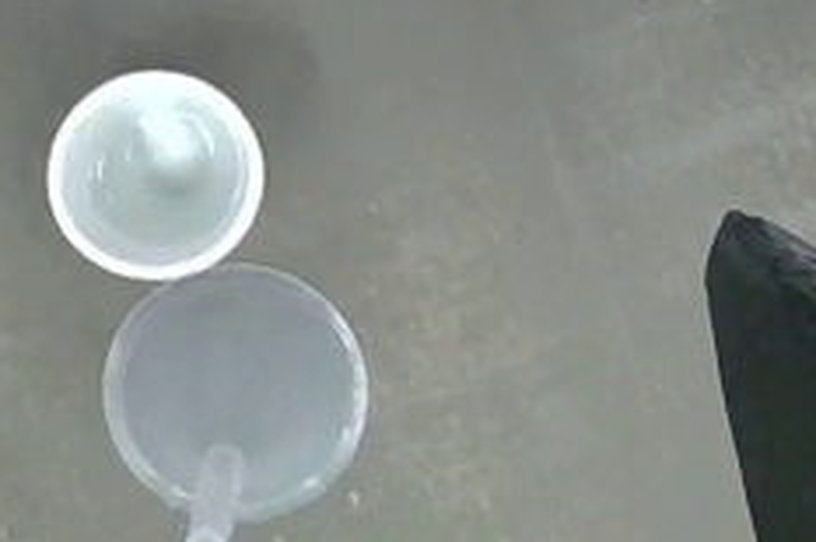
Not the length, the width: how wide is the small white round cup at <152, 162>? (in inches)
1.8 in

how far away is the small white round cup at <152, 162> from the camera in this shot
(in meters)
0.304 m

